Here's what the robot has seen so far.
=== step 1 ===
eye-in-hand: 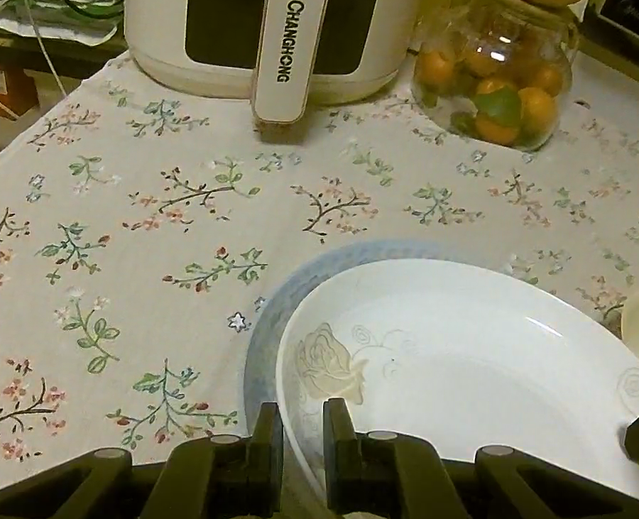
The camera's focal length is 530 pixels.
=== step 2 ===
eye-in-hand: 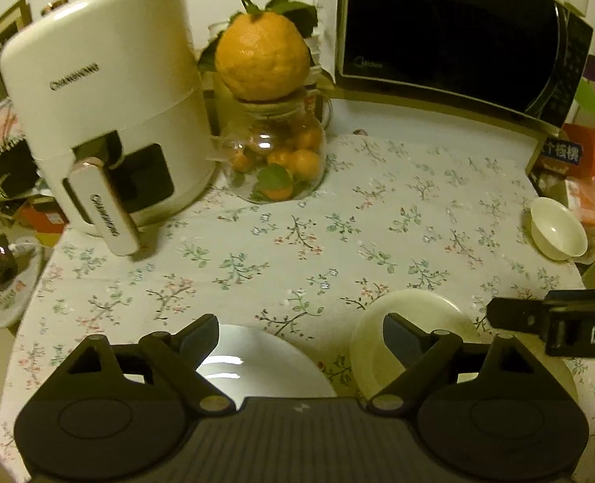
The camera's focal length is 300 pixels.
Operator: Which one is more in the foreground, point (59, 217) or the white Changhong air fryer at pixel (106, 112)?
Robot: The white Changhong air fryer at pixel (106, 112) is nearer.
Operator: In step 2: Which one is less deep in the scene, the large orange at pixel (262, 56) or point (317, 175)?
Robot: The large orange at pixel (262, 56), by the look of it.
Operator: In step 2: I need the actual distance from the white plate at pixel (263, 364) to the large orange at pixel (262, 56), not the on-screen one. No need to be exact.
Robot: Somewhere around 0.26 m.
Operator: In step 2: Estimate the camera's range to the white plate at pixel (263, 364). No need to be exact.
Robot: Roughly 0.20 m.
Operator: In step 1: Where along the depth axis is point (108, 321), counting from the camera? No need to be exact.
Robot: Around 0.24 m.
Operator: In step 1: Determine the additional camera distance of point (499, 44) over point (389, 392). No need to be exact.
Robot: By about 0.19 m.
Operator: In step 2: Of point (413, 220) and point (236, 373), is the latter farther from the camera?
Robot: no
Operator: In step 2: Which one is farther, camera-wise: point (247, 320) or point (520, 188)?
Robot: That would be point (520, 188).
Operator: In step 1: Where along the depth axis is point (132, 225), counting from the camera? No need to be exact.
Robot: Around 0.28 m.
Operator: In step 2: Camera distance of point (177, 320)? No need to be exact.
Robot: Point (177, 320) sits about 0.26 m away.
